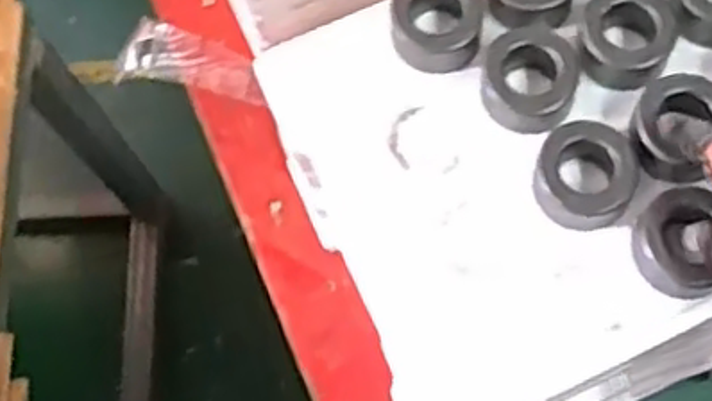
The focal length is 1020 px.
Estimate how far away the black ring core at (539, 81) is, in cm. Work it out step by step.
Edges: (531, 25), (531, 134)
Physical size ≈ 7.0 cm
Size in pixels = 134 - 25 = 109 px
Depth = focal length × physical size / size in pixels = 1020 × 7.0 / 109 = 65.5 cm
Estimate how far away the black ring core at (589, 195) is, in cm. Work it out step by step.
Edges: (586, 120), (586, 230)
Physical size ≈ 6.9 cm
Size in pixels = 230 - 120 = 110 px
Depth = focal length × physical size / size in pixels = 1020 × 6.9 / 110 = 64.0 cm
